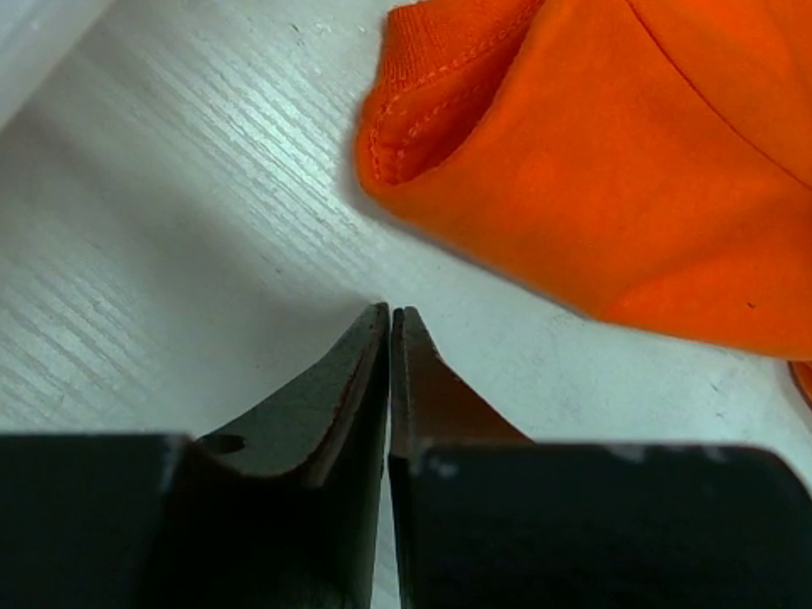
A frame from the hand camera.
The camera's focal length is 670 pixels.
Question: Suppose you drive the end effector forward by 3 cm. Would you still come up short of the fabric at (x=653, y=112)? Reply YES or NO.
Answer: YES.

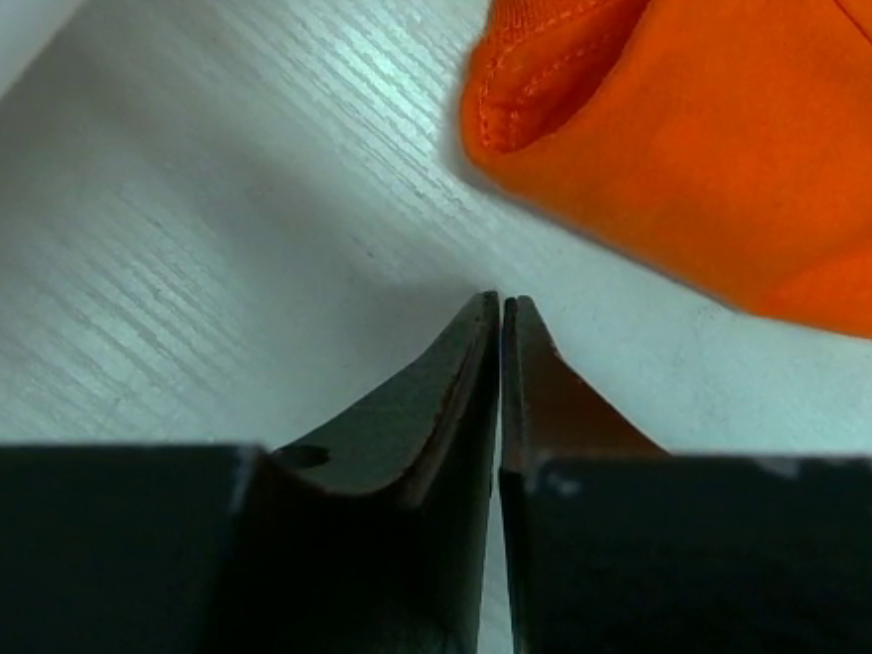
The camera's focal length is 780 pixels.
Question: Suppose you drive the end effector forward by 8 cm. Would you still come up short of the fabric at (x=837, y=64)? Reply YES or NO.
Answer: NO.

